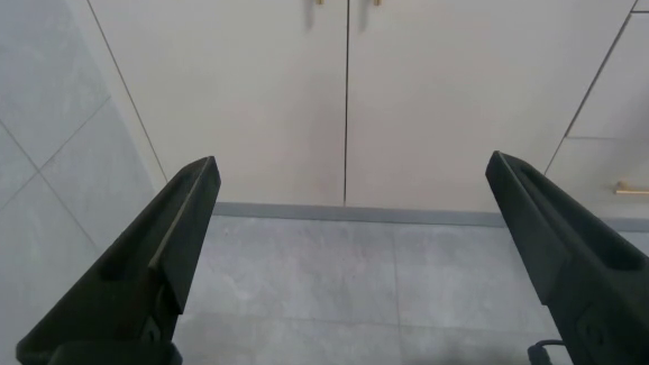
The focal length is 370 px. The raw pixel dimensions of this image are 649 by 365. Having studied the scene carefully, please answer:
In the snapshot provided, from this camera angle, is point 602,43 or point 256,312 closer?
point 602,43

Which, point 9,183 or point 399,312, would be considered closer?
point 9,183

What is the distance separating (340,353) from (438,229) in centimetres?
41.9

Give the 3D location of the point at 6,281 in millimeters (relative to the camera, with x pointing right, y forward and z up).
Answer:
(-432, 494, -134)

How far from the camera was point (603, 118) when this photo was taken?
679mm

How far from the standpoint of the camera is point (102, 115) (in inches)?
26.62

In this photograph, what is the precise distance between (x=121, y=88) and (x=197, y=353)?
0.564 m

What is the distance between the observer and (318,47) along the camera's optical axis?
2.015ft

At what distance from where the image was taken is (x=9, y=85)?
1.595 feet

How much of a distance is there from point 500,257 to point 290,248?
541 millimetres

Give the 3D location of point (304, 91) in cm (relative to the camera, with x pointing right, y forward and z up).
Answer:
(-3.6, 67.5, 16.8)

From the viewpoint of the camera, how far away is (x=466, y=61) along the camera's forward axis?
0.615 m

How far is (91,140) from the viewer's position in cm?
64.9

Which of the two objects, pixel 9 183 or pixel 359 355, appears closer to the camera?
pixel 9 183

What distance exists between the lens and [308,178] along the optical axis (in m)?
0.835

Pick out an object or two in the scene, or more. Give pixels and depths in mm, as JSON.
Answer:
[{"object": "double doors", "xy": [346, 89], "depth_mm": 667}, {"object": "grey floor", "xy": [339, 280], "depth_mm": 897}]

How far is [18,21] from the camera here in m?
0.496

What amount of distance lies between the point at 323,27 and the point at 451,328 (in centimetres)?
68.1
